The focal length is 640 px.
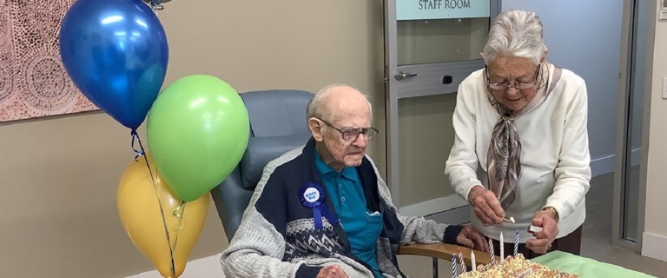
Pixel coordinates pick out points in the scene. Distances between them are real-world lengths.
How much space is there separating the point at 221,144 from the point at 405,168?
224 cm

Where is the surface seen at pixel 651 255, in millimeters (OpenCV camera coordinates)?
(1673, 614, 3385)

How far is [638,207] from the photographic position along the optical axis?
135 inches

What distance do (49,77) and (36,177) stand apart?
16.6 inches

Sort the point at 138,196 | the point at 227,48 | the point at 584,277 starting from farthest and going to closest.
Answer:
1. the point at 227,48
2. the point at 138,196
3. the point at 584,277

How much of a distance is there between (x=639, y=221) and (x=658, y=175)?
287 mm

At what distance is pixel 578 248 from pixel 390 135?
5.31 ft

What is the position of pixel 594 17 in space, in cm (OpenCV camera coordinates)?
(204, -95, 504)

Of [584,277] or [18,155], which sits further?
[18,155]

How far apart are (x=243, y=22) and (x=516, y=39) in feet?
5.66

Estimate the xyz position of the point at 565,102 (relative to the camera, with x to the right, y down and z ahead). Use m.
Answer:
(0.66, -0.10, 1.82)

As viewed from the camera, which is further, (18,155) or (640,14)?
(640,14)

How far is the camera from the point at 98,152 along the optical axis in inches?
111

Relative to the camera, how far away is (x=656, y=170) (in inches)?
129

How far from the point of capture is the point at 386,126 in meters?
3.59

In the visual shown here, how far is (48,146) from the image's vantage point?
2703 mm

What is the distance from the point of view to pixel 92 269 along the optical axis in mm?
2871

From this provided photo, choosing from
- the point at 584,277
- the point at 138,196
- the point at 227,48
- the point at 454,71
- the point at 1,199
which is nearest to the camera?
the point at 584,277

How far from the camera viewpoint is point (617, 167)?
3.54 meters

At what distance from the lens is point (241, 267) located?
1.68 metres

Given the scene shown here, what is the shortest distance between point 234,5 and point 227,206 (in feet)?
4.57

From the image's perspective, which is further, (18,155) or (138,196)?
(18,155)

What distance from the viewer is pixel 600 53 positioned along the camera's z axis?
5.12m
